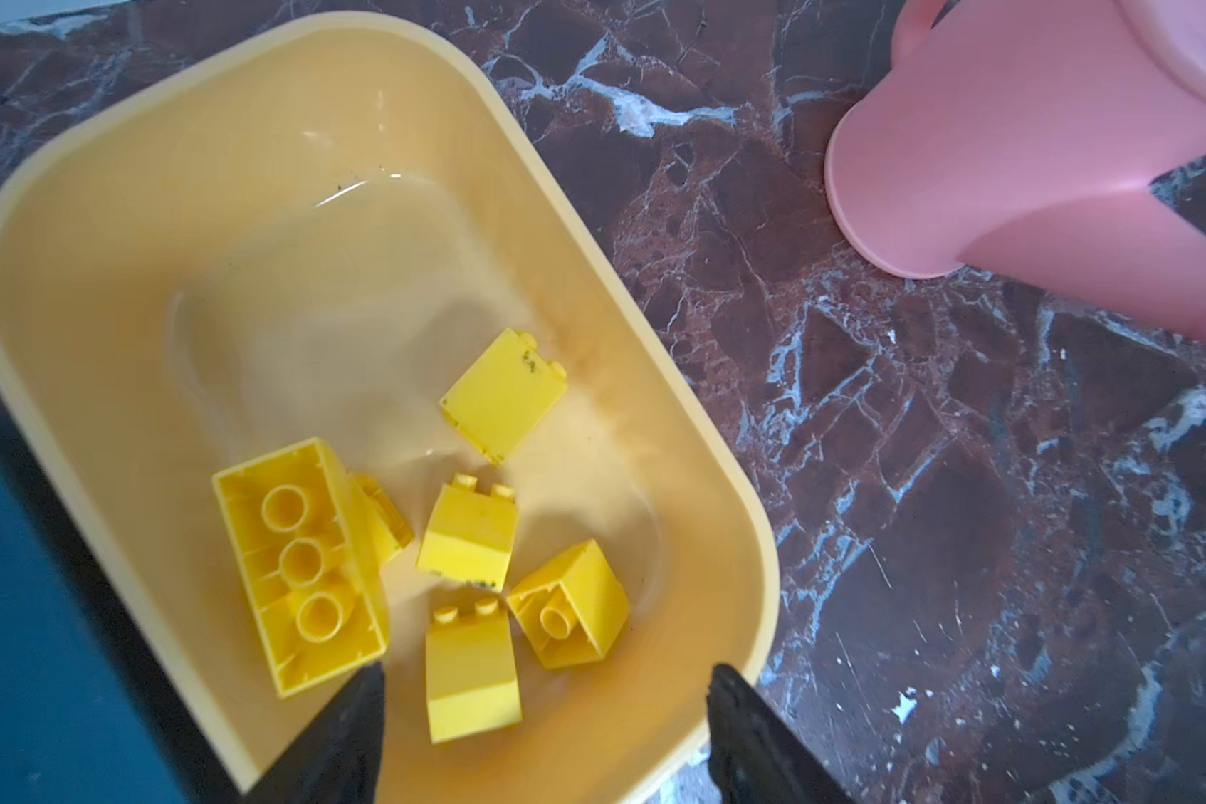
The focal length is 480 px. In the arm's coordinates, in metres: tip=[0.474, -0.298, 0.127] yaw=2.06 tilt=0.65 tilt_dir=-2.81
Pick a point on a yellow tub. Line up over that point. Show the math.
Yellow tub: pixel (308, 218)
Where the gripper would land: (510, 603)
Error right in the picture: about -0.088 m
Error up in the picture: about 0.150 m
Picture right, in the arm's axes = (cos(yaw), sin(yaw)) = (cos(2.06), sin(2.06)) = (-0.470, 0.883)
Picture up, in the arm's axes = (-sin(yaw), cos(yaw)) = (-0.883, -0.470)
Move = error right * picture right + error up * picture up = -0.088 * (-0.470, 0.883) + 0.150 * (-0.883, -0.470) = (-0.091, -0.148) m
Goal = tip + move = (0.474, -0.298) + (-0.091, -0.148) = (0.383, -0.446) m
Length of the move = sqrt((-0.091)^2 + (-0.148)^2) = 0.174 m
Already lined up (within 0.02 m)? 0.174 >= 0.02, so no
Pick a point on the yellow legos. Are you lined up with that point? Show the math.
Yellow legos: pixel (467, 540)
Where the gripper would land: (510, 603)
Error right in the picture: about -0.017 m
Error up in the picture: about 0.025 m
Picture right, in the arm's axes = (cos(yaw), sin(yaw)) = (cos(2.06), sin(2.06)) = (-0.470, 0.883)
Picture up, in the arm's axes = (-sin(yaw), cos(yaw)) = (-0.883, -0.470)
Move = error right * picture right + error up * picture up = -0.017 * (-0.470, 0.883) + 0.025 * (-0.883, -0.470) = (-0.014, -0.027) m
Goal = tip + move = (0.474, -0.298) + (-0.014, -0.027) = (0.460, -0.325) m
Length of the move = sqrt((-0.014)^2 + (-0.027)^2) = 0.030 m
Lined up (within 0.02 m)? 0.030 >= 0.02, so no
